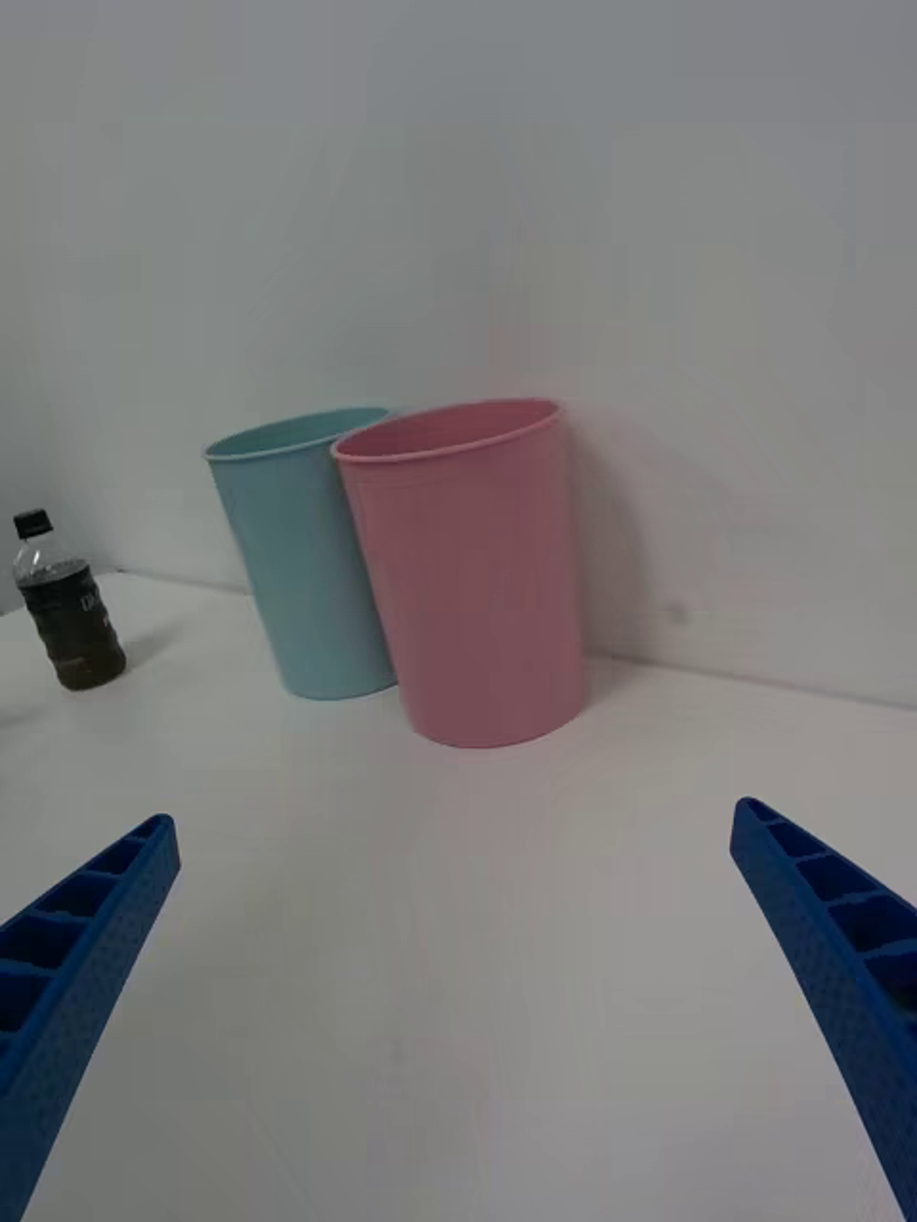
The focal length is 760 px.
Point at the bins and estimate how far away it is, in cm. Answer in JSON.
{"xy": [295, 556], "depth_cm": 58.8}
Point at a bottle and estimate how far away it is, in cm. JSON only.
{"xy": [58, 596], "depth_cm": 74.0}
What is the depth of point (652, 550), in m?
0.57
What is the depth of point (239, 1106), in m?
0.33
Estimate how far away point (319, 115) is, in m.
0.57
